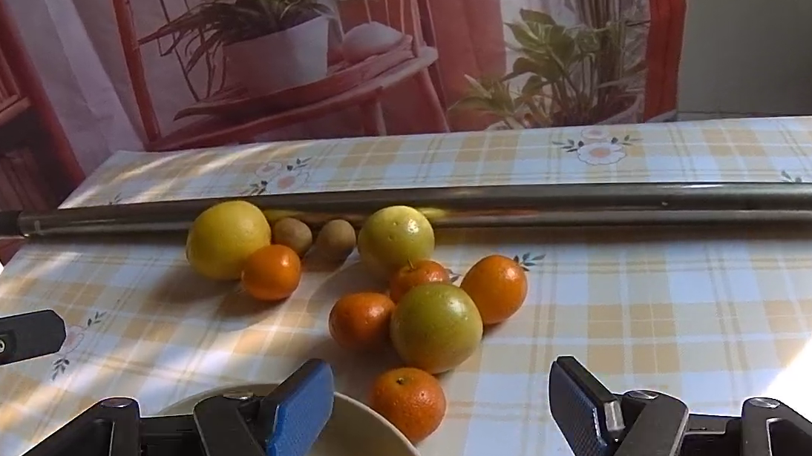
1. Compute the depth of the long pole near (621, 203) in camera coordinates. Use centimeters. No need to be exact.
Roughly 34 centimetres.
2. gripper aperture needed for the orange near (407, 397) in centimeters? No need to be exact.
Roughly 4 centimetres.
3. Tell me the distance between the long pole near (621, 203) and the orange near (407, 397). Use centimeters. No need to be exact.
Roughly 18 centimetres.
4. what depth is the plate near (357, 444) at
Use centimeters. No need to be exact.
Roughly 24 centimetres.
